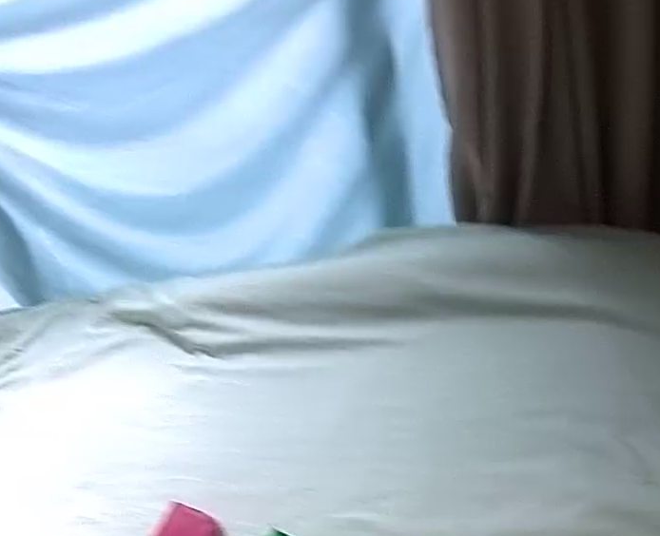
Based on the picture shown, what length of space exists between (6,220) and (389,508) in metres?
1.063

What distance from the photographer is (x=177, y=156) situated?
1.049 m

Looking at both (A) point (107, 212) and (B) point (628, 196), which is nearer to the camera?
(B) point (628, 196)

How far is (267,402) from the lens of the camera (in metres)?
0.661

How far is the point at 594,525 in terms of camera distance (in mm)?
437

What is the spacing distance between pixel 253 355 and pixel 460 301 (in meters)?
0.268

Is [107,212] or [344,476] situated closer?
[344,476]

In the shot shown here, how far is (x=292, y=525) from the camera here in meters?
0.516

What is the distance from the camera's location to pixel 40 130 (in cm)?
103.6

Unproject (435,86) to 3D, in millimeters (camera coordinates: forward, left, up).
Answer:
(936, -164, 309)

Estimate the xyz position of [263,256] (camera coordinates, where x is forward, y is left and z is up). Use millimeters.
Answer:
(1141, 128, 26)

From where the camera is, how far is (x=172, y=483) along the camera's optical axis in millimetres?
595

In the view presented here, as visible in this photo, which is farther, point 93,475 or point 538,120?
point 538,120

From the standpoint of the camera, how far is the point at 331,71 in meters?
0.945

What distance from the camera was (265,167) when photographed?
1048 millimetres

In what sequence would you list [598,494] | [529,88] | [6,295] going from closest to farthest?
[598,494]
[529,88]
[6,295]

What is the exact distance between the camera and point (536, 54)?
27.16 inches

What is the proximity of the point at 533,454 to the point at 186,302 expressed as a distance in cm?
52.2

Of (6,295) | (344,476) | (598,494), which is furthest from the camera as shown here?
(6,295)

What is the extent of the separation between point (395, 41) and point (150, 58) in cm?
41.3

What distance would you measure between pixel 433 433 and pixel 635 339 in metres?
0.269

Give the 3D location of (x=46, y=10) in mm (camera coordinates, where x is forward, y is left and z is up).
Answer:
(917, 522, 505)

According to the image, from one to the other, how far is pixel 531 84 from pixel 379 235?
304mm
